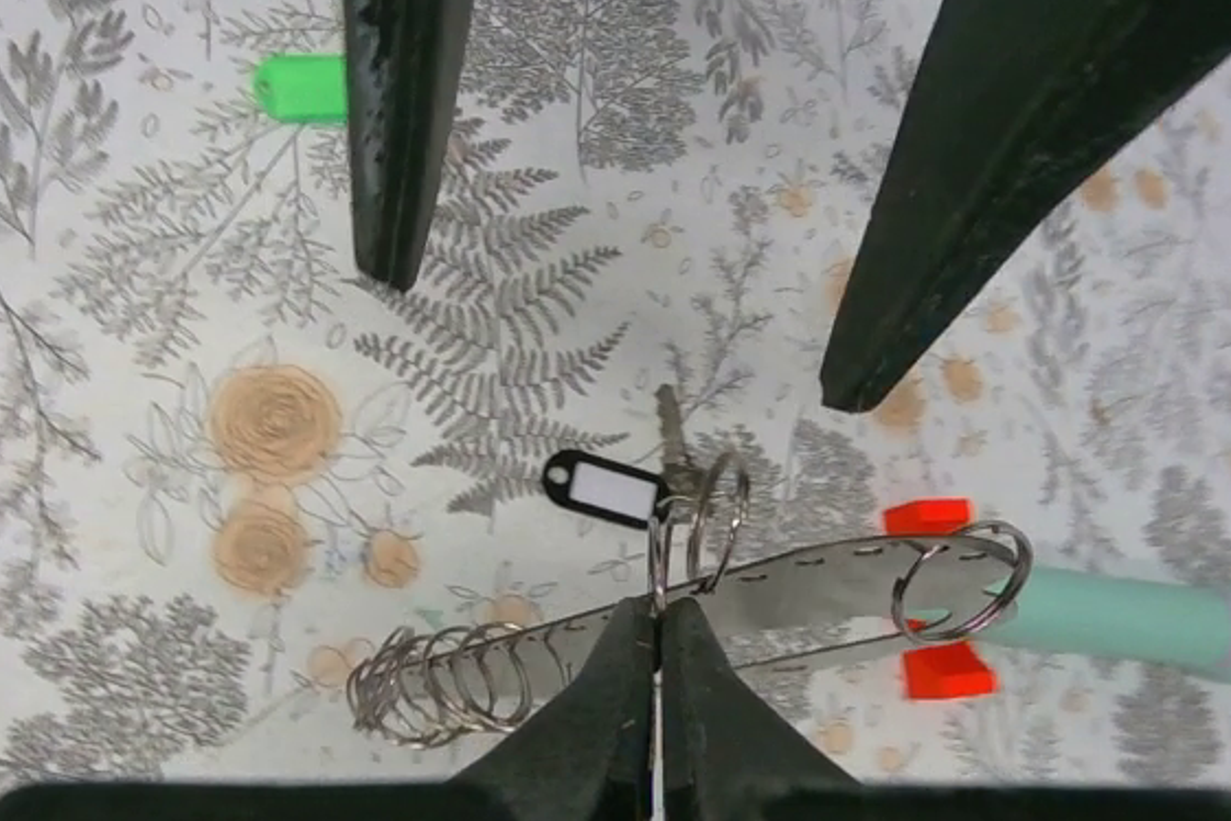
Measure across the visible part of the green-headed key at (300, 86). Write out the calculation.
True size ≈ 2.4 cm
Opposite edges: (300, 53), (300, 124)
Size in pixels = 124 − 53 = 71 px
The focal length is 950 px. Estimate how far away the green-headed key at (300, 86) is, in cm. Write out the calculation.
Depth = focal length × true size / size in pixels = 950 × 2.4 / 71 = 32.1 cm
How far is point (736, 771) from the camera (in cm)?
8.2
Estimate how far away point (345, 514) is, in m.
0.308
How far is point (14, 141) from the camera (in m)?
0.292
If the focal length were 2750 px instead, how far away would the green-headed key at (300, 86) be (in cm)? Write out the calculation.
Depth = focal length × true size / size in pixels = 2750 × 2.4 / 71 = 93.0 cm
